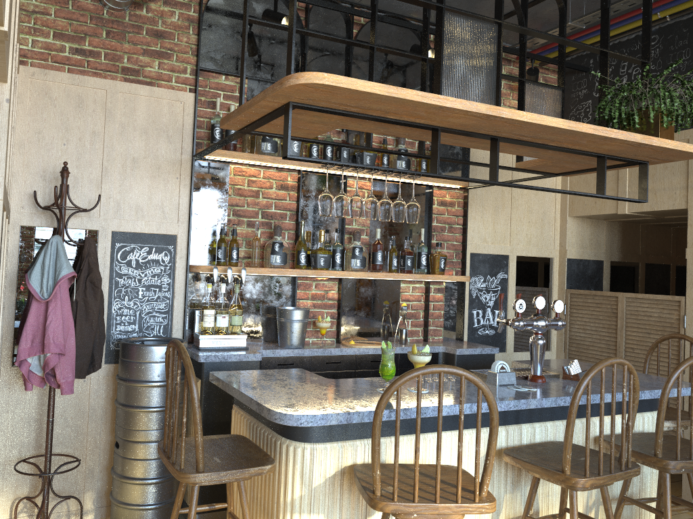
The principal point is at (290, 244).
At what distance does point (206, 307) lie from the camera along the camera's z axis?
351cm

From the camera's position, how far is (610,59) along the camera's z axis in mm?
4622

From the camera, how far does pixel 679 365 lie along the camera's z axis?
2466mm

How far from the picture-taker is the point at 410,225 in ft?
14.2

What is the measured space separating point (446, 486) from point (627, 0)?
10.4ft

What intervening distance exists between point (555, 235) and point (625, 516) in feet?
8.33

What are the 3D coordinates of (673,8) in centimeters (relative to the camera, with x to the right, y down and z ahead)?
(244, -151, 380)

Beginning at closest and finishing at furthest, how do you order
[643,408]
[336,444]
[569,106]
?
[336,444] → [643,408] → [569,106]

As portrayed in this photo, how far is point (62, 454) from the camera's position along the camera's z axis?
3.25m

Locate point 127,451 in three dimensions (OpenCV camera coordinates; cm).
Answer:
(-86, 110, 316)

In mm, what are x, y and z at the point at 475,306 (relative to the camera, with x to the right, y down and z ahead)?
(1423, 478, 4572)

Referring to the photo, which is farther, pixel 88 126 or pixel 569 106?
pixel 569 106

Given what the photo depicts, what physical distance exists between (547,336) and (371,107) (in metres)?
3.34

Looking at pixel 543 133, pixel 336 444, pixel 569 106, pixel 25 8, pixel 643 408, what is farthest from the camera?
pixel 569 106

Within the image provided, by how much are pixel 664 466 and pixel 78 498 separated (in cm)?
292

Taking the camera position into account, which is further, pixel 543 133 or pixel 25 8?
pixel 25 8

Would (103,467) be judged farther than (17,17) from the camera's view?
Yes

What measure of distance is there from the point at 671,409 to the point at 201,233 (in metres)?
2.94

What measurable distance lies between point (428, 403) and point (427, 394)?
0.18m

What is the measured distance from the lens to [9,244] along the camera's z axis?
323 centimetres

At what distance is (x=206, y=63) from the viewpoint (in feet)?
12.2

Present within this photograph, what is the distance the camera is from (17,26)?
231 cm

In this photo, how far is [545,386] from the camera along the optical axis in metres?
2.79
